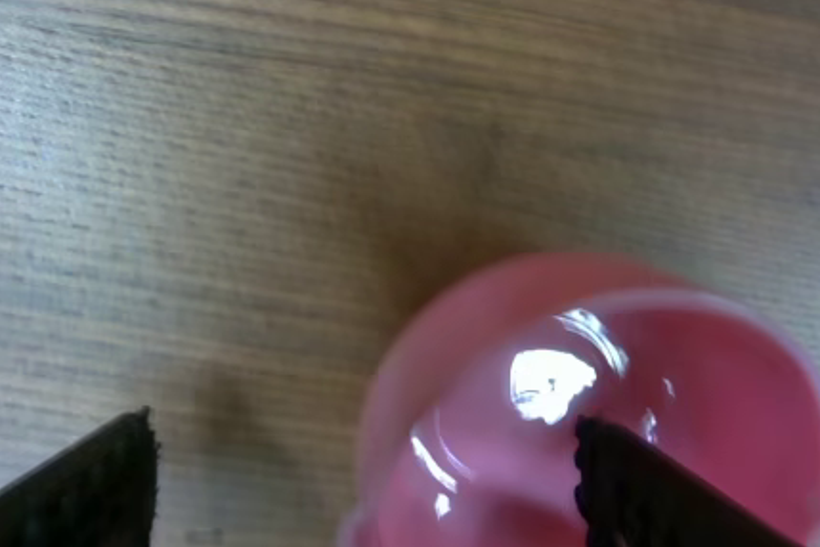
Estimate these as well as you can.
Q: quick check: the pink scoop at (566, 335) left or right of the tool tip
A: right
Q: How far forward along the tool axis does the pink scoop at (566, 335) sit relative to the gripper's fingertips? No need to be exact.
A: ~1 in
